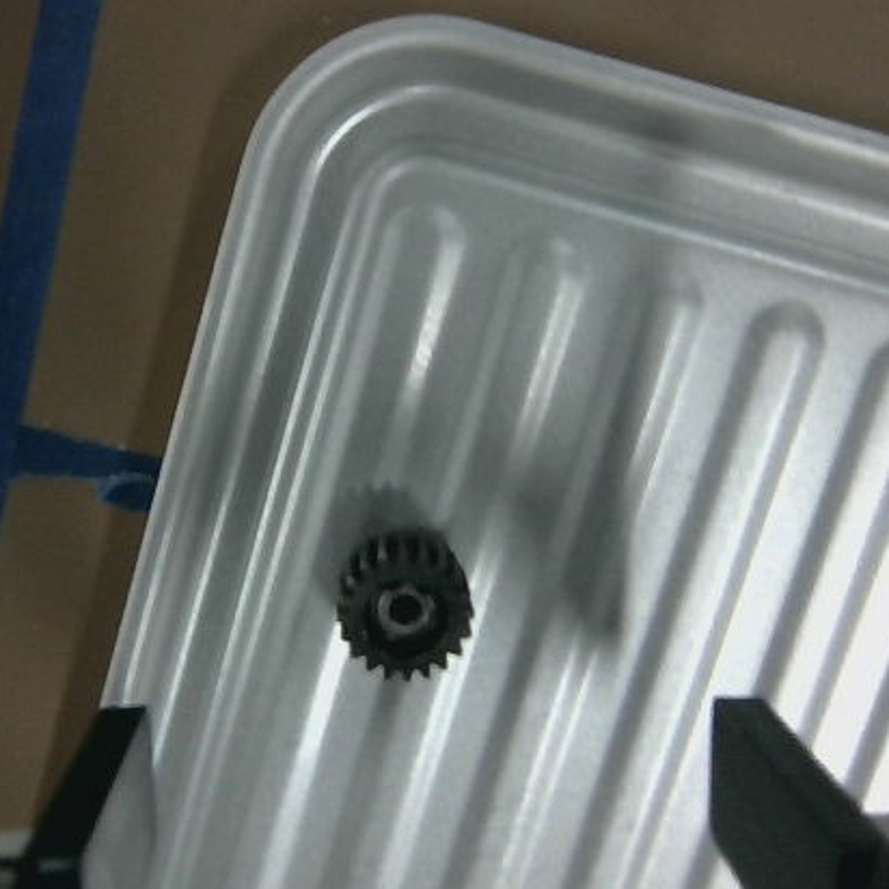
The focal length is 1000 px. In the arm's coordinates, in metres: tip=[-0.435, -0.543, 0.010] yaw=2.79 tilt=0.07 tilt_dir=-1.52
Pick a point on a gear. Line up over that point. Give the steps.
Gear: pixel (402, 585)
Going straight down, the gripper lands at: (422, 705)
Gap right in the picture ≈ -0.003 m
Gap up in the picture ≈ 0.023 m
Picture right, in the arm's axes = (cos(yaw), sin(yaw)) = (cos(2.79), sin(2.79)) = (-0.939, 0.344)
Picture up, in the arm's axes = (-sin(yaw), cos(yaw)) = (-0.344, -0.939)
Move = gap right * picture right + gap up * picture up = -0.003 * (-0.939, 0.344) + 0.023 * (-0.344, -0.939) = (-0.005, -0.023) m
Goal = tip + move = (-0.435, -0.543) + (-0.005, -0.023) = (-0.440, -0.566) m
Length of the move = sqrt((-0.005)^2 + (-0.023)^2) = 0.024 m
Lined up already (within 0.02 m)? 0.024 >= 0.02, so no
